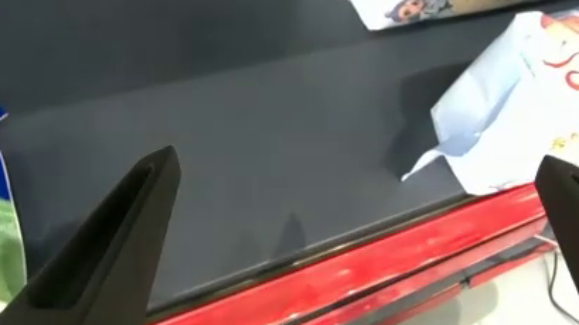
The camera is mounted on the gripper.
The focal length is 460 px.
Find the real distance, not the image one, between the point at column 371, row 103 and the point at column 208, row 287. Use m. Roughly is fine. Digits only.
0.16
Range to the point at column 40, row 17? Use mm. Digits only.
320
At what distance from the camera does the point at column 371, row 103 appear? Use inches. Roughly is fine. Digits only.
13
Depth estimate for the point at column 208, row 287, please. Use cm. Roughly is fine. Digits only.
25
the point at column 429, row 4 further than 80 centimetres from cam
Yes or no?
No
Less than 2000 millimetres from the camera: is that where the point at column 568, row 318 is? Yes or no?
Yes
